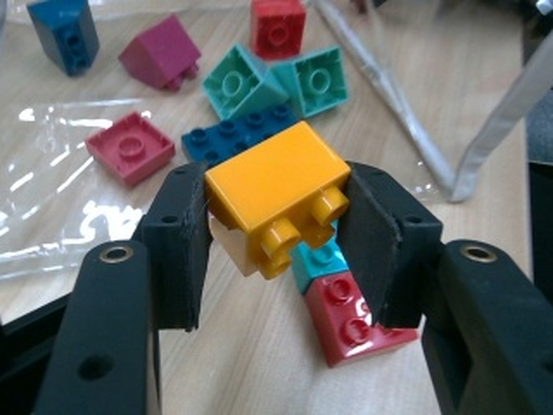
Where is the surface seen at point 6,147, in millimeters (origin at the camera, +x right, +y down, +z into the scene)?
(-141, -31, 186)

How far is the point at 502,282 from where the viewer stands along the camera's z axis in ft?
0.227

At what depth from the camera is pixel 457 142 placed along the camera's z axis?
0.234 meters

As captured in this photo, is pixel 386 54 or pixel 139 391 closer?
pixel 139 391

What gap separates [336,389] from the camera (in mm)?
146

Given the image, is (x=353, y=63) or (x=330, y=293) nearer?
(x=330, y=293)

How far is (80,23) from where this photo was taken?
20.6 centimetres

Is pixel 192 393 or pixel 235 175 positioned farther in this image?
pixel 192 393

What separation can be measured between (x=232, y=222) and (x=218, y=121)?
5.12 inches

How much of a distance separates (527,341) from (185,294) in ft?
0.206

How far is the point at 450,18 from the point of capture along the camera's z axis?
0.317m

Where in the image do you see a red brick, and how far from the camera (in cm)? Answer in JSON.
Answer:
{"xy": [348, 319], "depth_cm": 14.1}

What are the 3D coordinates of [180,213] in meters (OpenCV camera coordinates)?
(-0.021, 0.001, 0.082)

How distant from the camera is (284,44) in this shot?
246 mm

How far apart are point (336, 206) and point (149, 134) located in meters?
0.128

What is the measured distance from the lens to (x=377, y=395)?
0.147 meters

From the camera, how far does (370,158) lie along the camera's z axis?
216 mm

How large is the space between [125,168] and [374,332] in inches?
5.24
